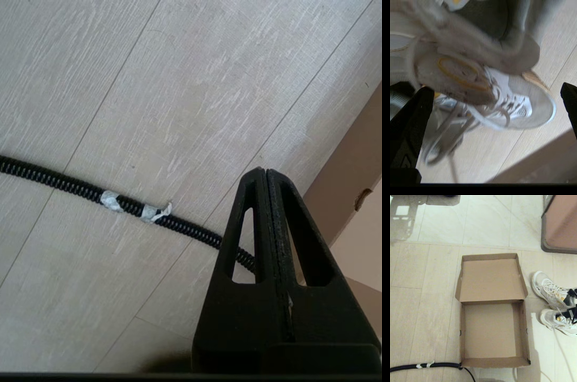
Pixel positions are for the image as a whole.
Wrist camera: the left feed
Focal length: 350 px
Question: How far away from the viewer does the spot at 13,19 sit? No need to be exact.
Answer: The camera sees the spot at 13,19 at a depth of 42cm.

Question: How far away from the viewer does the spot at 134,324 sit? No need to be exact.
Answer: The camera sees the spot at 134,324 at a depth of 60cm.

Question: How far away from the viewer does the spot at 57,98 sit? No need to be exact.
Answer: The camera sees the spot at 57,98 at a depth of 45cm.

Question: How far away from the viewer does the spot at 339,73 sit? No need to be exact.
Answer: The camera sees the spot at 339,73 at a depth of 42cm.

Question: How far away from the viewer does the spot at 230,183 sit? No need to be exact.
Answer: The camera sees the spot at 230,183 at a depth of 49cm.

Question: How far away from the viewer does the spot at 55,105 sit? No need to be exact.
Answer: The camera sees the spot at 55,105 at a depth of 45cm.

